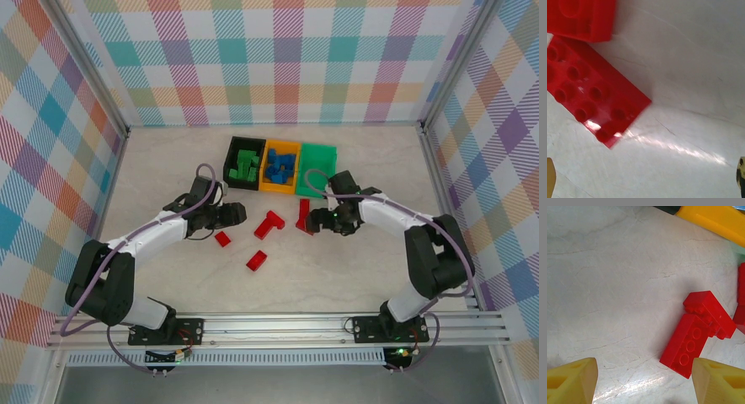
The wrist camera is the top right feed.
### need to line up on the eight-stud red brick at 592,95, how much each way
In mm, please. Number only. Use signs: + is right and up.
-28, 22

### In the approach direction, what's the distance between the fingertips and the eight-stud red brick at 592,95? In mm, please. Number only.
29

